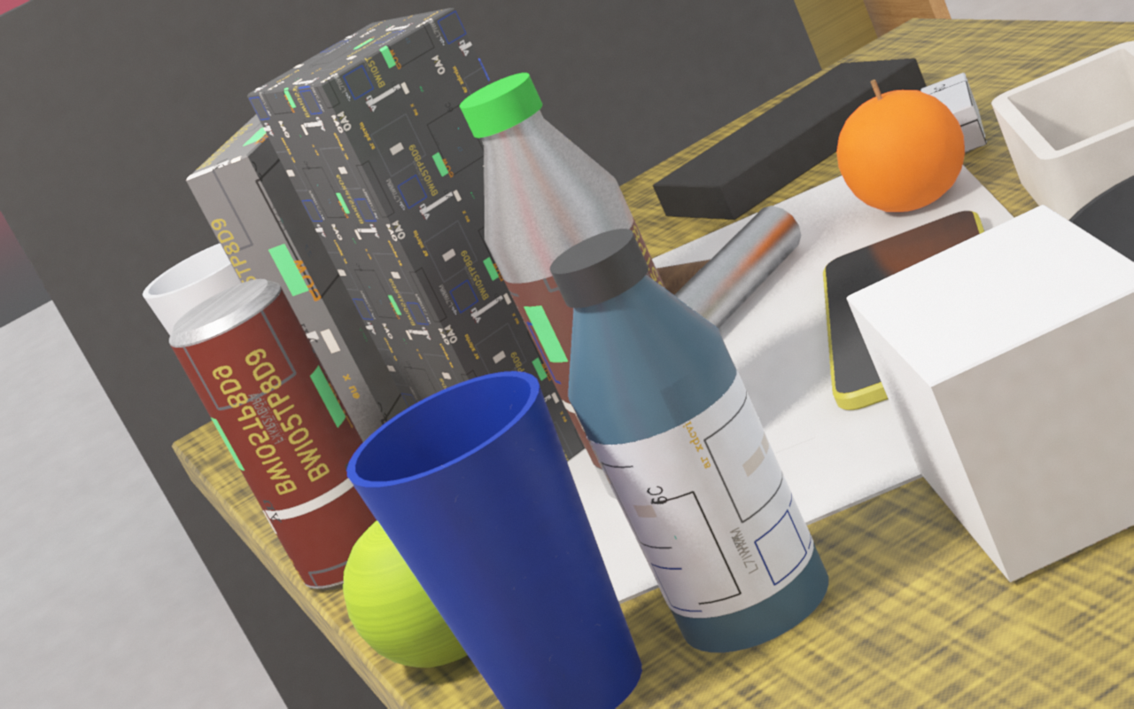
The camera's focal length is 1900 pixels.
Query: distance from camera to point <494, 482>? I need it in mm. Reply in plain English.
Result: Depth: 607 mm.
Query: If I'm looking through this camera, how far away is point <605, 592>? I need it in mm. Reply in plain English.
Result: Somewhere near 645 mm.
Query: Which of these two is further from the camera: the cup @ <501, 541>, the can @ <278, 422>? Reply in plain English.
Result: The can is more distant.
